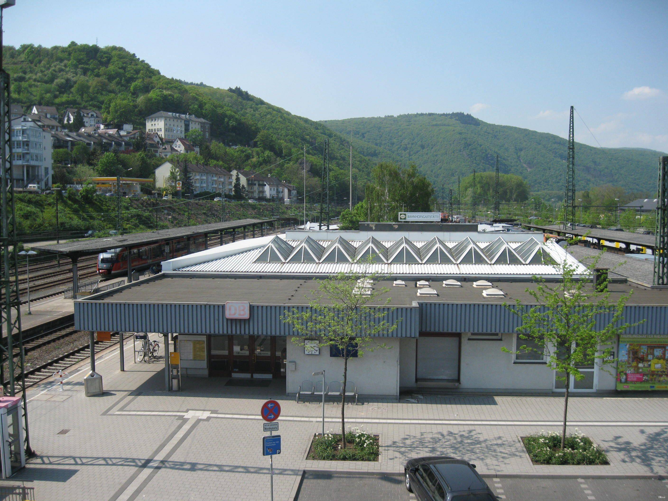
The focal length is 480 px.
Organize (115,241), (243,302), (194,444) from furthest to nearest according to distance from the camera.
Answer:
(115,241), (243,302), (194,444)

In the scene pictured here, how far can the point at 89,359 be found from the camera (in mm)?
19734

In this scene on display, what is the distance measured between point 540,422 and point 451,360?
3298mm

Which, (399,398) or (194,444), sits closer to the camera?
(194,444)

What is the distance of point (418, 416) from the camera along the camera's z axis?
45.3 feet

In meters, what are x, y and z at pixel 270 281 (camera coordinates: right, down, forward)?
(-2.80, 1.35, 21.05)

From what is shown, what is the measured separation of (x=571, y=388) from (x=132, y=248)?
27.0 m

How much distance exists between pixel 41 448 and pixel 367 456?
8178 millimetres

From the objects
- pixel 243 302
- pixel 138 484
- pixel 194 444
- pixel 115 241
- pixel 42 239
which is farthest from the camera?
pixel 42 239

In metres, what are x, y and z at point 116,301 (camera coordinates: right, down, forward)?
(-6.93, 1.62, 15.25)

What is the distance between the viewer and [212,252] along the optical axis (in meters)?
24.2

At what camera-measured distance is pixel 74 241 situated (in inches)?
973

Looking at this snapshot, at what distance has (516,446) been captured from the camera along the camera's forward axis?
12070 mm

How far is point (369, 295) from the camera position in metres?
12.9

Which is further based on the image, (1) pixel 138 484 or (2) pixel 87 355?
(2) pixel 87 355

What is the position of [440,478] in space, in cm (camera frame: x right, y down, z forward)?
(203, 434, 909)

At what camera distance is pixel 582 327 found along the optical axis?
37.7 ft

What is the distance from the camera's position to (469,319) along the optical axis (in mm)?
14859

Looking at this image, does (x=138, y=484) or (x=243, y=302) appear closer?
(x=138, y=484)

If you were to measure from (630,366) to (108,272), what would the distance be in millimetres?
30977

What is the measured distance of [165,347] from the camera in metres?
15.6

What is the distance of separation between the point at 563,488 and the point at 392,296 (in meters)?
8.25

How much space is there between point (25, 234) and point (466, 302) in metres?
49.7
